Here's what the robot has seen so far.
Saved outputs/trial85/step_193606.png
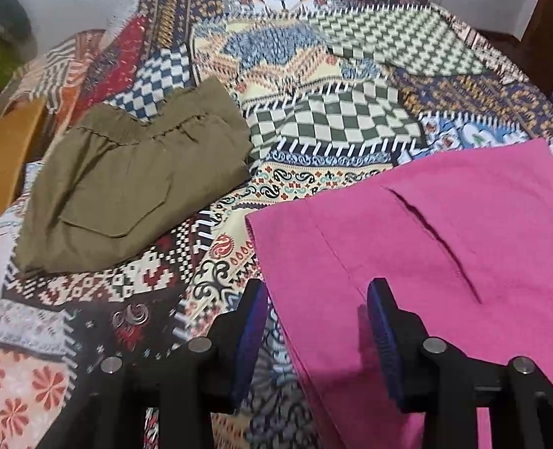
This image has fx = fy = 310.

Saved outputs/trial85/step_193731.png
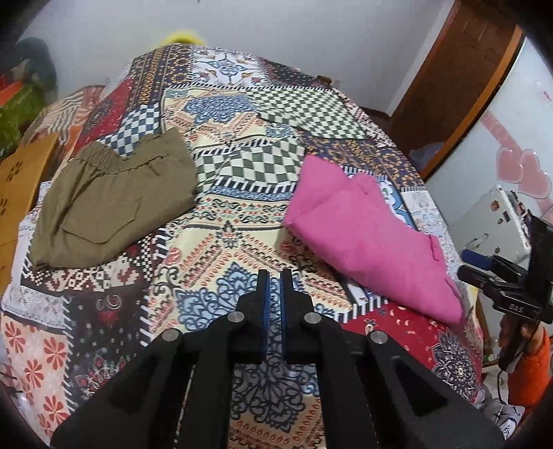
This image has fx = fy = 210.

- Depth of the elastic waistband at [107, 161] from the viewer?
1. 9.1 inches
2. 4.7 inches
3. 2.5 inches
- 1
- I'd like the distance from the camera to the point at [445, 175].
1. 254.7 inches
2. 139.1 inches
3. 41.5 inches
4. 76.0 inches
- 3
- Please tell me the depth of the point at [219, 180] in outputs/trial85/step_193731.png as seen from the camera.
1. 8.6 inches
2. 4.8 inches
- 1
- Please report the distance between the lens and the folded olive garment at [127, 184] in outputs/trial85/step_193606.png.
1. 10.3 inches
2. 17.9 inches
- 1
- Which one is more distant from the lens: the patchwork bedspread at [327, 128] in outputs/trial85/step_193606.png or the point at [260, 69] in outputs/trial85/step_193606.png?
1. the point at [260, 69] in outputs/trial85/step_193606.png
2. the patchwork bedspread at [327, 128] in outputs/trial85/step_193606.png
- 1
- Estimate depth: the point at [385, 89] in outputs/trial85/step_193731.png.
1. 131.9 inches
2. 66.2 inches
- 2
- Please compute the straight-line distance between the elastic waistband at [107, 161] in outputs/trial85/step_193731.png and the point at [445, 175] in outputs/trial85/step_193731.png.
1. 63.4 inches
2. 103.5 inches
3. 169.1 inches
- 1
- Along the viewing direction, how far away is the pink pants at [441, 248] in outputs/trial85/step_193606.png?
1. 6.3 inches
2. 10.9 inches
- 1
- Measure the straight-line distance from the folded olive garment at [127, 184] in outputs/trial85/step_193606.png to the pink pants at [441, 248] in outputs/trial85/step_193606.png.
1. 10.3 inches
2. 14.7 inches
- 1
